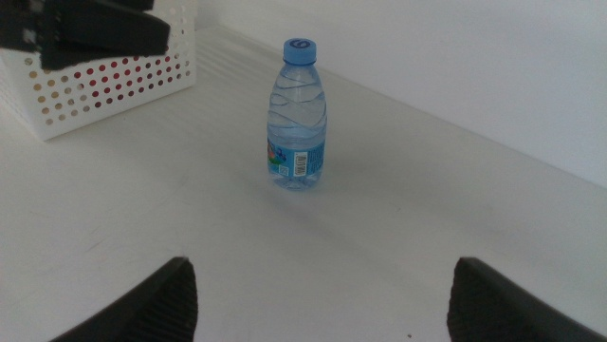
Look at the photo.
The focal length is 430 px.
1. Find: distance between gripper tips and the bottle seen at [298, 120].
about 31.9 cm
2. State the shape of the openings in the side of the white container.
round
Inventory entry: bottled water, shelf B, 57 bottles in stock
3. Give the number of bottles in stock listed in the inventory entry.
57 bottles
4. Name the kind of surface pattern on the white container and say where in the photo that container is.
round holes, at the upper left
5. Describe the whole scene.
A clear plastic bottle with a blue cap and a blue label stands upright on a plain pale surface. Part of a white container with rows of holes is at the upper left, with a dark object in front of it. Two dark gripper fingers reach in from the bottom of the view.
